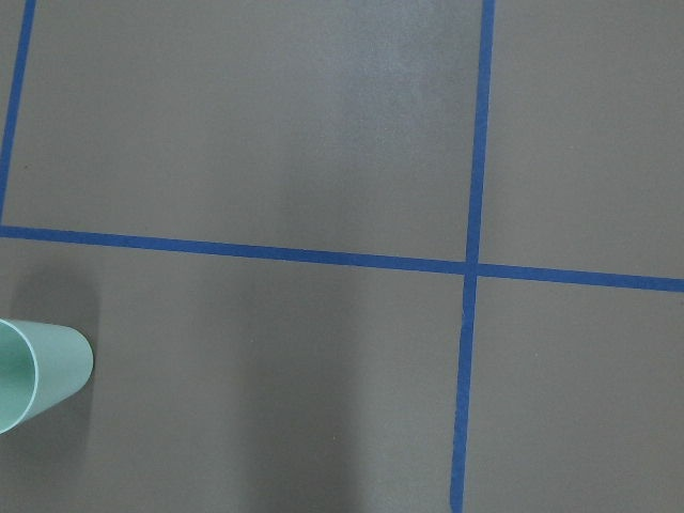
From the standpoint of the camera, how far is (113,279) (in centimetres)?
41.3

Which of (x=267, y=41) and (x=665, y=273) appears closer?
(x=665, y=273)

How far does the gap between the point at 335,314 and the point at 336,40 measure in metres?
0.231

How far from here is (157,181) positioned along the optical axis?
1.371 ft

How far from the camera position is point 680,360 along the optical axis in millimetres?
379

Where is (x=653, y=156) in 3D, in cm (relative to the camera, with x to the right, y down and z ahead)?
(24.9, -7.9, 39.3)

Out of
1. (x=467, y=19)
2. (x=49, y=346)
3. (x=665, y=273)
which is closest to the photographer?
(x=49, y=346)

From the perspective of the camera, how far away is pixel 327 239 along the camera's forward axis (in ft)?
1.328

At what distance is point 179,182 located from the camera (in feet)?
1.367

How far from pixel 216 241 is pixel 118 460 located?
7.65 inches

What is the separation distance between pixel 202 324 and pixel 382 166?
19.7 centimetres

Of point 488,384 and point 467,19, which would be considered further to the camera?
point 467,19

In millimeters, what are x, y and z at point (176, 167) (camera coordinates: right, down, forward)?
(-140, -74, 418)

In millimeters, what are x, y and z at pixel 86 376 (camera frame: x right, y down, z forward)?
(-206, 98, 395)

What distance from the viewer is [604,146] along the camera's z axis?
1.299ft

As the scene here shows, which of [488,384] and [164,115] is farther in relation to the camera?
[164,115]

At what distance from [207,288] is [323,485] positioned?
18.3 centimetres

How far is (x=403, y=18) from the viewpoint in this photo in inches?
16.35

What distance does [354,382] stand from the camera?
39.3 centimetres

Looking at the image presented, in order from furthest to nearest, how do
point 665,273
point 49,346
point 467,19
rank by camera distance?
point 467,19 → point 665,273 → point 49,346

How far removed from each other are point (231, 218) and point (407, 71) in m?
0.192

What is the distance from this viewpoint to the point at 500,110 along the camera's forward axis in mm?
404

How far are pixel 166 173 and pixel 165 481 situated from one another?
25.2 centimetres
